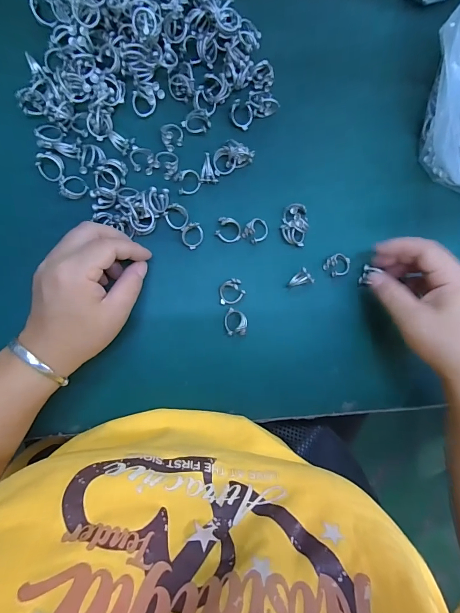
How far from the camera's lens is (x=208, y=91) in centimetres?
31.1

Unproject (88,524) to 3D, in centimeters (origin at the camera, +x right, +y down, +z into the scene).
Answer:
(-6.4, 9.9, 15.3)

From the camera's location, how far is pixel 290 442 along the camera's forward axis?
33.3 centimetres

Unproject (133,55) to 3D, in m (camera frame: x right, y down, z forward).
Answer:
(-0.083, -0.216, 0.290)

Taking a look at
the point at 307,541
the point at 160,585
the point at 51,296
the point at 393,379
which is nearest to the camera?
the point at 160,585

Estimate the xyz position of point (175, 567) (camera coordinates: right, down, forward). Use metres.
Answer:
(-0.025, 0.119, 0.154)

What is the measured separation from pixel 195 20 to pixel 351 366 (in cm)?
34.5

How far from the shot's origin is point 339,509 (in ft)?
0.637

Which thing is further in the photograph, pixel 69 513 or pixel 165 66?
pixel 165 66

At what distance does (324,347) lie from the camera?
0.331m

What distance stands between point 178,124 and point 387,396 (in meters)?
0.325

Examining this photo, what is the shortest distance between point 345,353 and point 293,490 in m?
0.163

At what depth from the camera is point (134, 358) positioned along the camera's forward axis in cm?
29.5

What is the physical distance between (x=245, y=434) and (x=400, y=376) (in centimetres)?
17.1

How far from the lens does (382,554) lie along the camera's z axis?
173mm

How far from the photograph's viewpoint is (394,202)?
34.4 cm

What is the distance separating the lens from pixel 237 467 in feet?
0.692

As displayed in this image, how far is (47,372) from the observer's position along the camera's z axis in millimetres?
244

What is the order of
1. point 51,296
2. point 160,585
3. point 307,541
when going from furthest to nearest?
point 51,296, point 307,541, point 160,585

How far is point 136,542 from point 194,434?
0.381 feet

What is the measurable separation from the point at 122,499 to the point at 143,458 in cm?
2.9

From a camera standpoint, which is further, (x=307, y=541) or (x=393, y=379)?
(x=393, y=379)

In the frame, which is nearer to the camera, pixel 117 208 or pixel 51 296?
pixel 51 296
